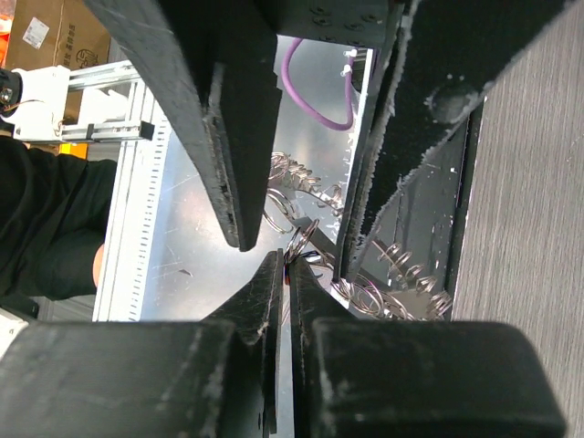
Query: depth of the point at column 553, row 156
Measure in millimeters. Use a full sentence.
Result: From the viewpoint of this photo, the point at column 553, row 156 is 349 mm away.
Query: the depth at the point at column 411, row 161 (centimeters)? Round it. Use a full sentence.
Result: The point at column 411, row 161 lies at roughly 8 cm from the camera.
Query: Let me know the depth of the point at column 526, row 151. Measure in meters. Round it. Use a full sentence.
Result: The point at column 526, row 151 is at a depth of 0.36 m.
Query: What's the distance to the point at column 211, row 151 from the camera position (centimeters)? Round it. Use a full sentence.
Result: Relative to the camera, the point at column 211, row 151 sits at a depth of 9 cm.
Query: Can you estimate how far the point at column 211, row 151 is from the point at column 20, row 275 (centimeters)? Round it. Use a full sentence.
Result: The 3D distance between the point at column 20, row 275 and the point at column 211, row 151 comes to 98 cm.
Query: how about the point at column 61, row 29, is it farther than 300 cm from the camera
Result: No.
